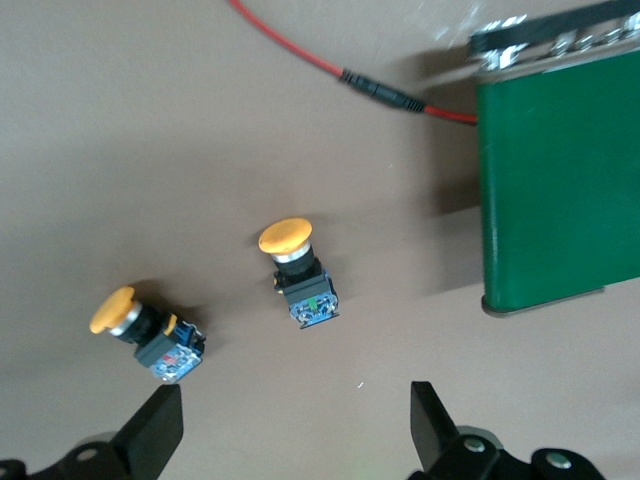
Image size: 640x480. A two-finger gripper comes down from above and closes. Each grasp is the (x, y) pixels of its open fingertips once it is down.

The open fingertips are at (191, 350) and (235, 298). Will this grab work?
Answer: No

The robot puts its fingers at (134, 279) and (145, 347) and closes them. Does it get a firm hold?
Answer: No

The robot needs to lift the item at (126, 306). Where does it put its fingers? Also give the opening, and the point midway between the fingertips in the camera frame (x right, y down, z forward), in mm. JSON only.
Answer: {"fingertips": [[130, 346], [184, 304]], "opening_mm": 58, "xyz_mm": [-129, 64, 300]}

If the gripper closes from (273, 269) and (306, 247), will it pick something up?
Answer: No

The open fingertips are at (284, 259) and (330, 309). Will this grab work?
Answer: No

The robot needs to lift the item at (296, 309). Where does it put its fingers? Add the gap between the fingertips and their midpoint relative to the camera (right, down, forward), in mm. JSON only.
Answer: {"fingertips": [[260, 283], [336, 256]], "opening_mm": 62, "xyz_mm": [-19, 19, 297]}

